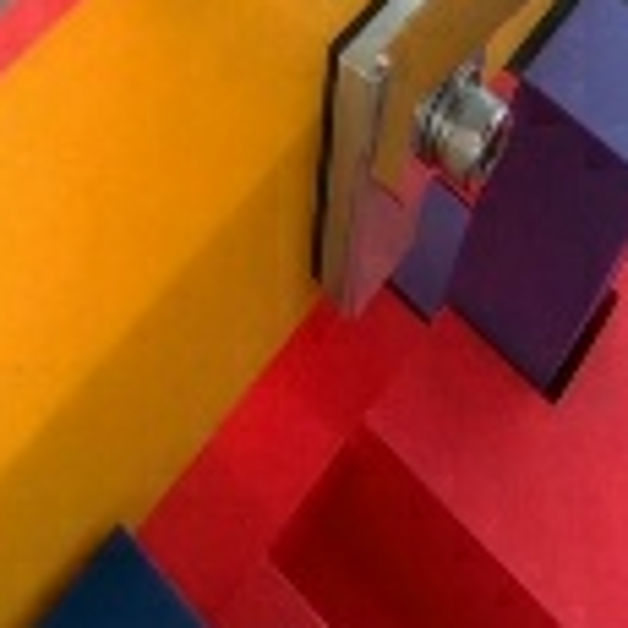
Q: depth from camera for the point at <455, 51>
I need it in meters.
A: 0.115
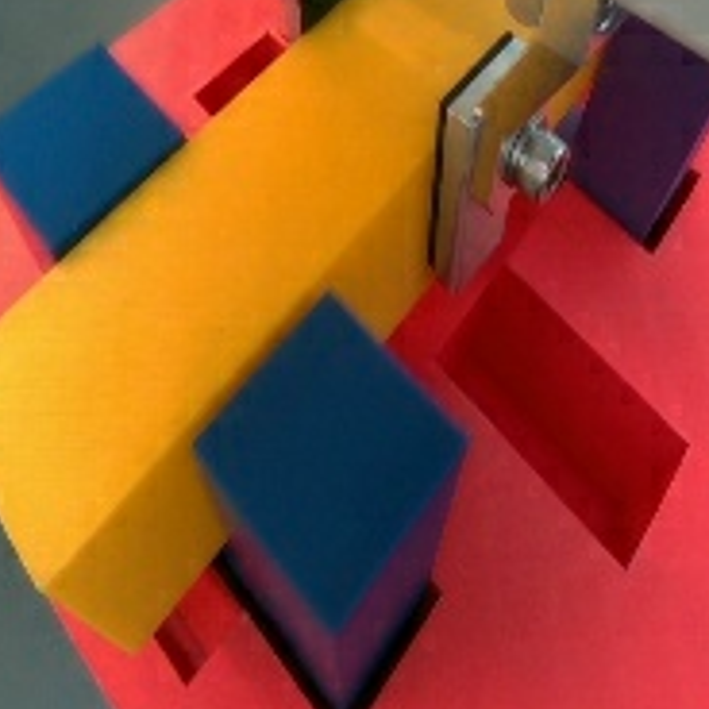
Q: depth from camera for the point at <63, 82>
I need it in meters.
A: 0.119
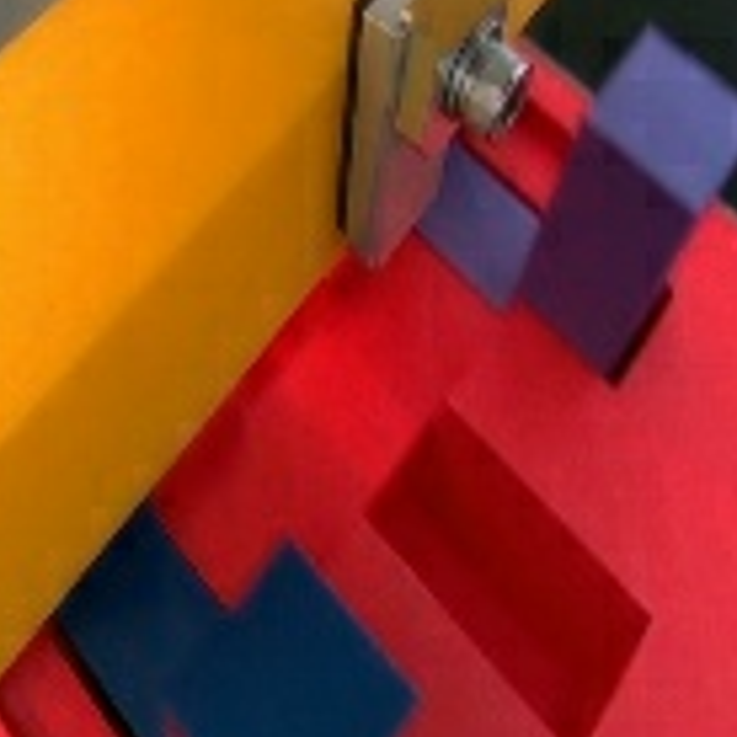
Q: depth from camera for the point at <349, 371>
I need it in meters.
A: 0.237
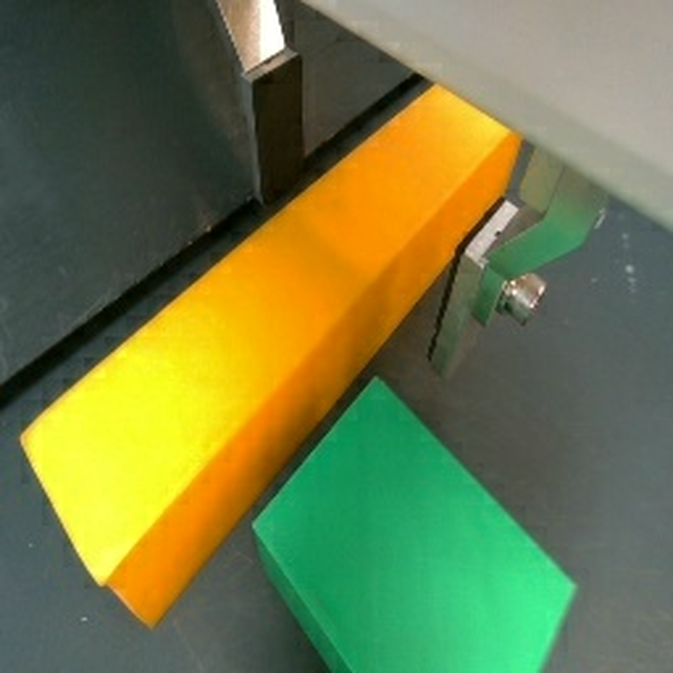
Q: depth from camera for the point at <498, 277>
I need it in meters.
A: 0.105
